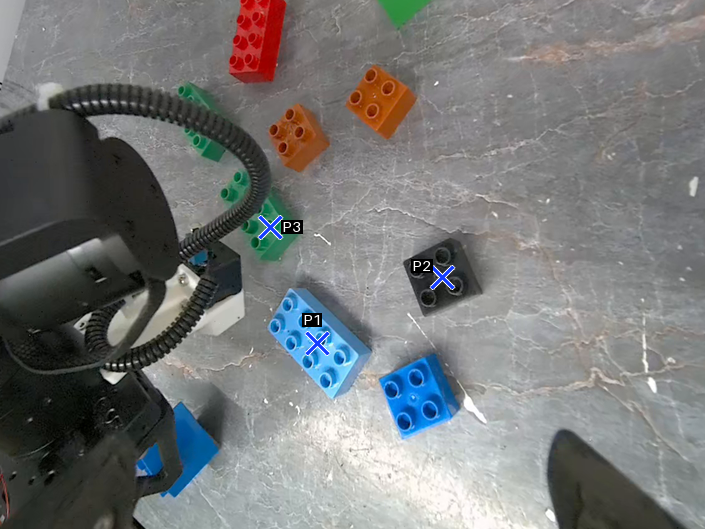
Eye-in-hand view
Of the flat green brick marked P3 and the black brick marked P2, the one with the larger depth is the flat green brick.
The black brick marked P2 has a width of 3.5 cm.
